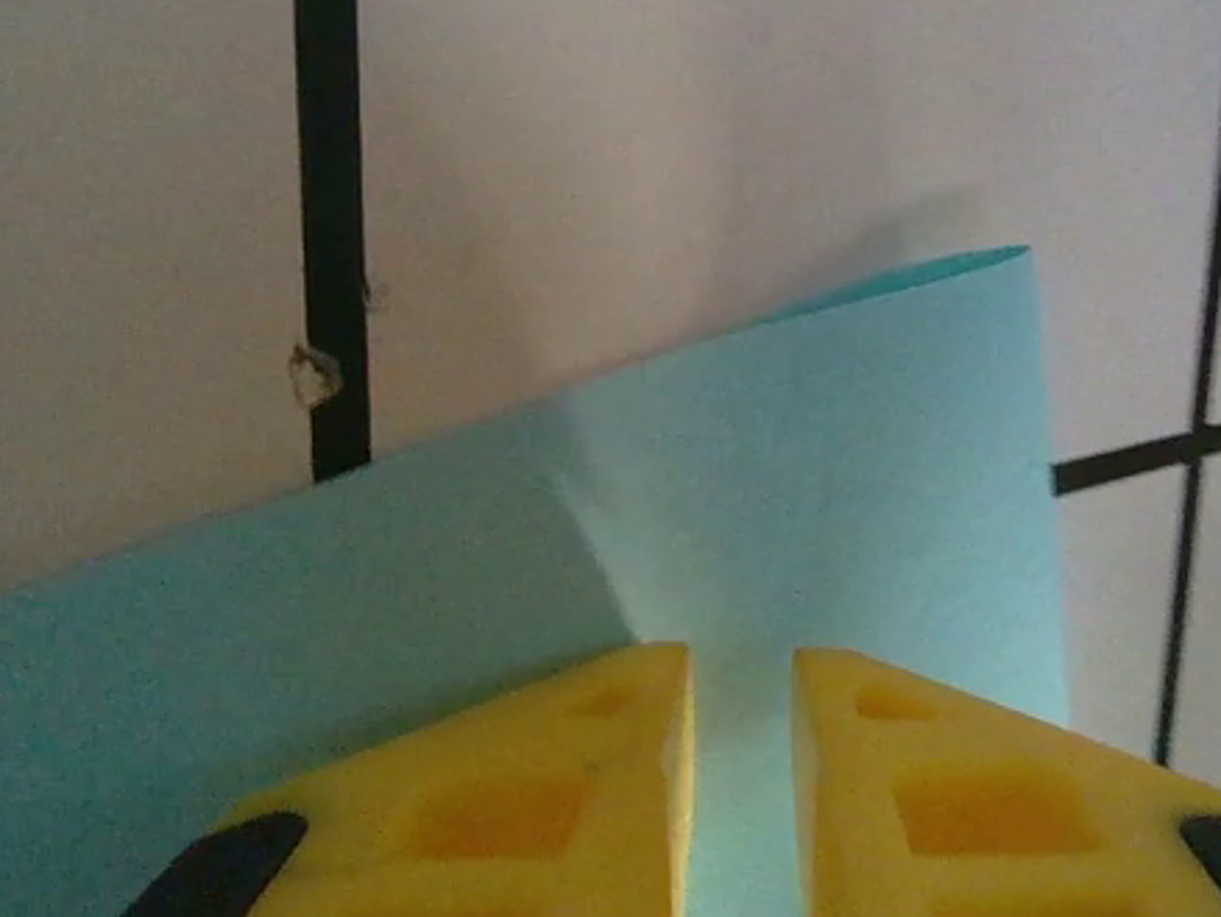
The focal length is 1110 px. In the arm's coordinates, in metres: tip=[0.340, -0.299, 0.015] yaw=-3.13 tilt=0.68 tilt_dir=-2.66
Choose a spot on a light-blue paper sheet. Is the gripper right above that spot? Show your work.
Light-blue paper sheet: at (823, 472)
Going straight down, the gripper lands at: (715, 681)
Gap right in the picture ≈ 0.011 m
Gap up in the picture ≈ 0.017 m
Picture right, in the arm's axes = (cos(yaw), sin(yaw)) = (cos(-3.13), sin(-3.13)) = (-1.000, -0.012)
Picture up, in the arm's axes = (-sin(yaw), cos(yaw)) = (0.012, -1.000)
Move = gap right · picture right + gap up · picture up = 0.011 · (-1.000, -0.012) + 0.017 · (0.012, -1.000) = (-0.011, -0.017) m
New position = tip + move = (0.340, -0.299) + (-0.011, -0.017) = (0.329, -0.316) m
Distance to move = √((-0.011)² + (-0.017)²) = 0.02025 m
Lined up (within 0.02 m)? 0.02025 ≥ 0.02, so no
